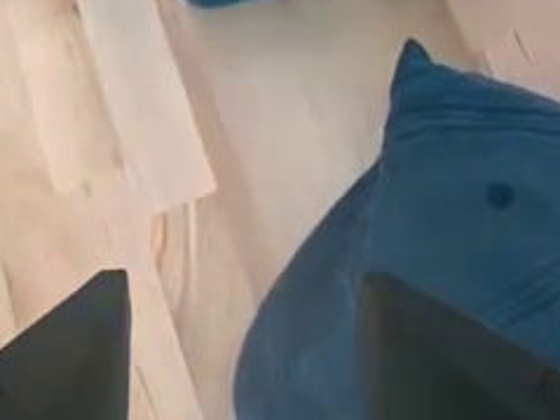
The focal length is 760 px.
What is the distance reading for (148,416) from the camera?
1.290 feet

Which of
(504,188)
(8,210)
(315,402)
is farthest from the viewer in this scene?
(8,210)

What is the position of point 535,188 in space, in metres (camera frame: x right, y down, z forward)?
(0.091, -0.008, 0.290)

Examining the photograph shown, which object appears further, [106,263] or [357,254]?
[106,263]

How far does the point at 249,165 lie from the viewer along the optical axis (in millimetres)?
396

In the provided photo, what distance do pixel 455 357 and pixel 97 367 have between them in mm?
36

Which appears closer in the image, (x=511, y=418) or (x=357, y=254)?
(x=511, y=418)

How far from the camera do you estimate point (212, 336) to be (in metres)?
0.390

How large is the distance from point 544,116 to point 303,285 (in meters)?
0.130

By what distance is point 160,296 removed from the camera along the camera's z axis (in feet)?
1.312

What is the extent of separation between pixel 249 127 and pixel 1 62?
17.0 centimetres

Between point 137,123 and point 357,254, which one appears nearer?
point 357,254

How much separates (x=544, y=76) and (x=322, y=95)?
0.337 ft

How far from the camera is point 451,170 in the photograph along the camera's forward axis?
30.0 centimetres

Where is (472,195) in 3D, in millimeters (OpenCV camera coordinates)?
(70, -6, 296)

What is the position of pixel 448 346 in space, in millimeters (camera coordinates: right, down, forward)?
(17, 14, 84)

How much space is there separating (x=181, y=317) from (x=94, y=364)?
32.6 centimetres

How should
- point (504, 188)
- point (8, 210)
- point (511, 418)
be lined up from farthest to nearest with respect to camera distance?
point (8, 210), point (504, 188), point (511, 418)

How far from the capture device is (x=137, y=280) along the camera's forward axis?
1.329 ft

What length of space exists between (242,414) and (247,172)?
120 mm

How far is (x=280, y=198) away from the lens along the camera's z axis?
1.278ft

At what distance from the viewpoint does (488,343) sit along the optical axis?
0.086 metres

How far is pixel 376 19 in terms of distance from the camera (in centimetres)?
38.8
